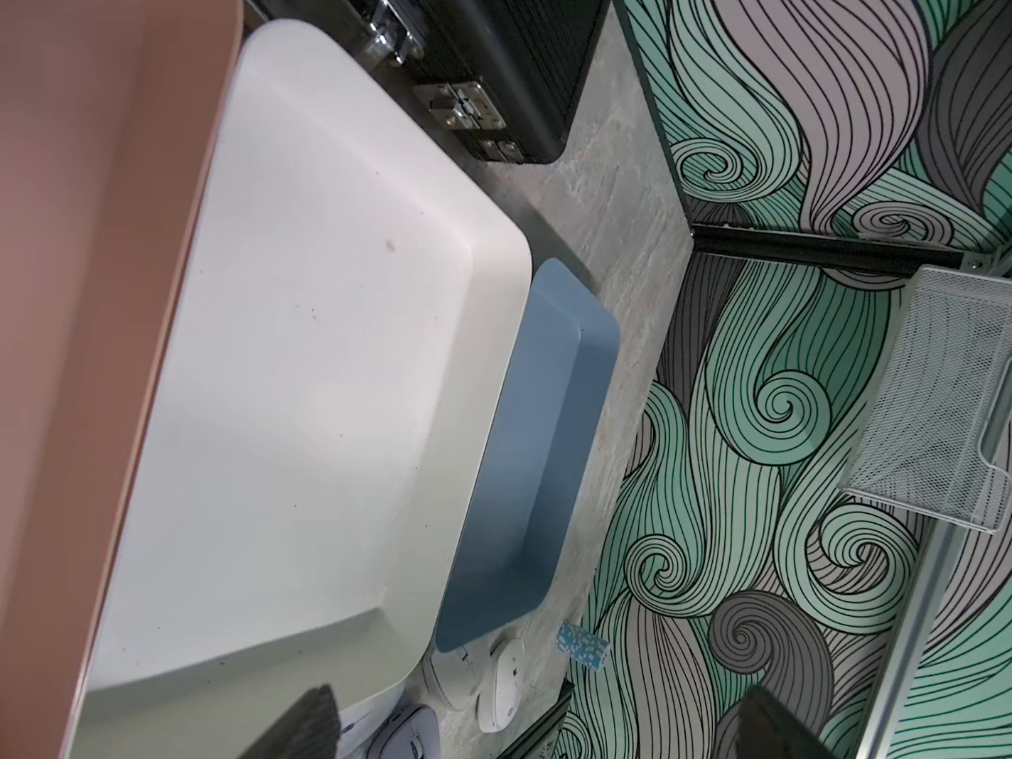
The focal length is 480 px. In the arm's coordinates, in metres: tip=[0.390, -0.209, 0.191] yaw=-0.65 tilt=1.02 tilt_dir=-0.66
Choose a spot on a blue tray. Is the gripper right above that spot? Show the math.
Blue tray: at (566, 350)
Where the gripper would land: (129, 456)
Error right in the image ~ 0.337 m
Error up in the image ~ -0.058 m (measured in the arm's xy plane; from this camera angle, the point appears above the landing spot)
Image right, in the arm's axes = (cos(yaw), sin(yaw)) = (cos(-0.65), sin(-0.65)) = (0.796, -0.605)
Image up, in the arm's axes = (-sin(yaw), cos(yaw)) = (0.605, 0.796)
Move = error right * image right + error up * image up = 0.337 * (0.796, -0.605) + (-0.058) * (0.605, 0.796) = (0.233, -0.250) m
New position = tip + move = (0.390, -0.209) + (0.233, -0.250) = (0.623, -0.459) m
Distance to move = sqrt(0.233**2 + (-0.250)**2) = 0.342 m
Lined up (within 0.02 m)? 0.342 >= 0.02, so no
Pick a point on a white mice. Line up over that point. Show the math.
White mice: at (499, 691)
Where the gripper would land: (129, 456)
Error right in the image ~ 0.201 m
Error up in the image ~ -0.362 m
Image right, in the arm's axes = (cos(yaw), sin(yaw)) = (cos(-0.65), sin(-0.65)) = (0.796, -0.605)
Image up, in the arm's axes = (-sin(yaw), cos(yaw)) = (0.605, 0.796)
Move = error right * image right + error up * image up = 0.201 * (0.796, -0.605) + (-0.362) * (0.605, 0.796) = (-0.059, -0.410) m
New position = tip + move = (0.390, -0.209) + (-0.059, -0.410) = (0.331, -0.619) m
Distance to move = sqrt((-0.059)**2 + (-0.410)**2) = 0.414 m
Already lined up (within 0.02 m)? 0.414 >= 0.02, so no
